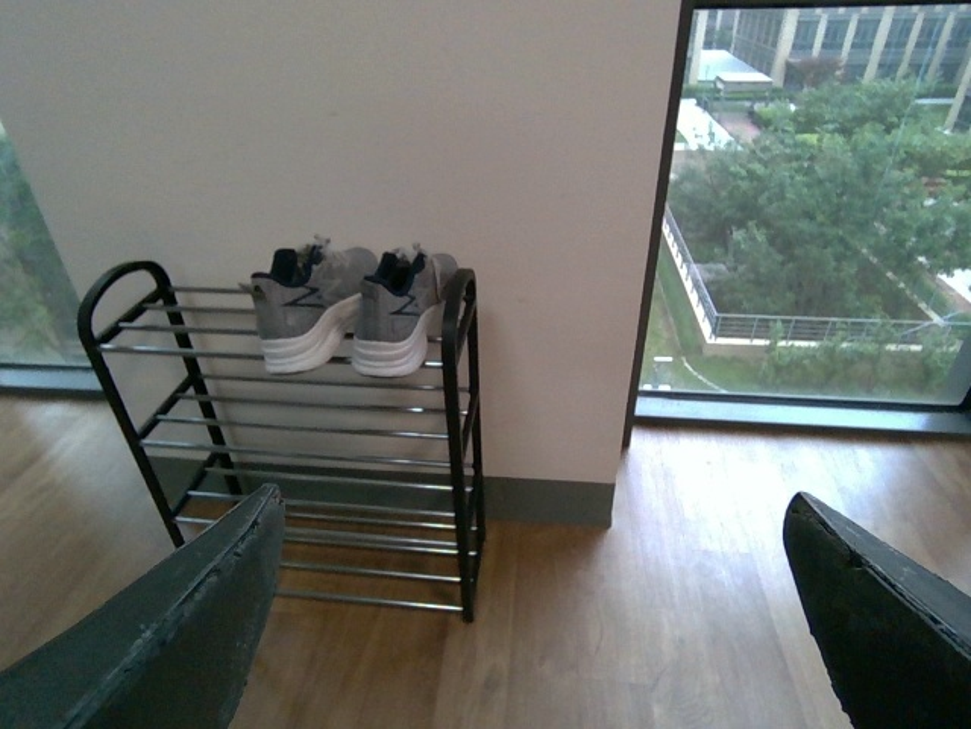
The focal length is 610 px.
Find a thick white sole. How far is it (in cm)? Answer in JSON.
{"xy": [301, 353], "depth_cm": 72.7}
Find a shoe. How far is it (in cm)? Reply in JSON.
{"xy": [308, 296], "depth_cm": 70.6}
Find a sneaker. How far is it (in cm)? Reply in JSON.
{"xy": [402, 292], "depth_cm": 69.6}
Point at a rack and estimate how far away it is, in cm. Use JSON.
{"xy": [176, 337], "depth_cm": 85.7}
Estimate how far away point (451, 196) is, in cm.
77.5
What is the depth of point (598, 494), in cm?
106.1
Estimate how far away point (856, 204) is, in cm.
113.6
